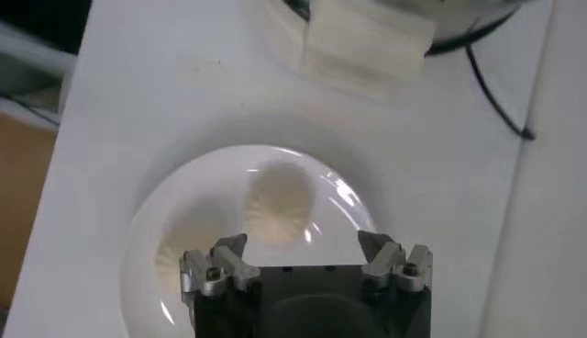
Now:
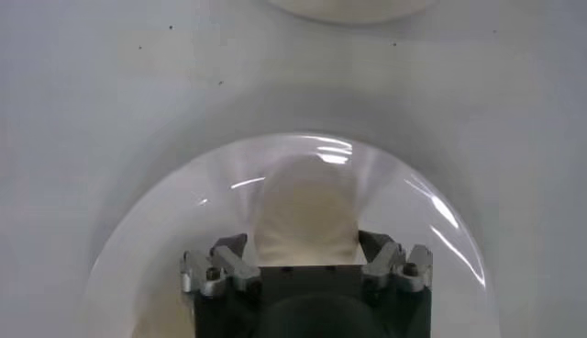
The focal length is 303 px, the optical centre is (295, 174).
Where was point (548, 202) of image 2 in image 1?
[438, 230]
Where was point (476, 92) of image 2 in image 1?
[408, 148]
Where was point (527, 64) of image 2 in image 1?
[446, 138]
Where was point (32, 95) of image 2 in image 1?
[123, 86]
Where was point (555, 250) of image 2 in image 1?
[435, 262]
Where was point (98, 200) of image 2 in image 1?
[149, 163]
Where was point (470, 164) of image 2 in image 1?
[393, 194]
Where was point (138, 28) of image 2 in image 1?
[198, 59]
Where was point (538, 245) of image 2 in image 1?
hidden
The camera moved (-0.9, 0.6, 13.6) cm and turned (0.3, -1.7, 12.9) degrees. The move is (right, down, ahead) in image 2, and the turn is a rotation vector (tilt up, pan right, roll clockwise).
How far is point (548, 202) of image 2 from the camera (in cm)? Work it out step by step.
In image 1: (438, 230)
Lens distortion: small
Without the rotation = (438, 230) rotated by (-0.3, 1.7, -12.9) degrees = (458, 198)
Parallax in x = 458 - 548 = -90 px
Pixels from centre = 458 - 295 = 163 px
Depth = (focal length * move right - pixels from centre * move ahead) / parallax = (303 * (-0.9) - 163 * 13.6) / (-90) = (-272.7 - 2216.8) / (-90) = -2489.5 / (-90) = 27.7 cm
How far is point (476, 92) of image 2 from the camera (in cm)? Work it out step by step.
In image 1: (408, 148)
Lens distortion: small
Without the rotation = (408, 148) rotated by (-0.3, 1.7, -12.9) degrees = (410, 123)
Parallax in x = 410 - 476 = -66 px
Pixels from centre = 410 - 295 = 115 px
Depth = (focal length * move right - pixels from centre * move ahead) / parallax = (303 * (-0.9) - 115 * 13.6) / (-66) = (-272.7 - 1564) / (-66) = -1836.7 / (-66) = 27.8 cm
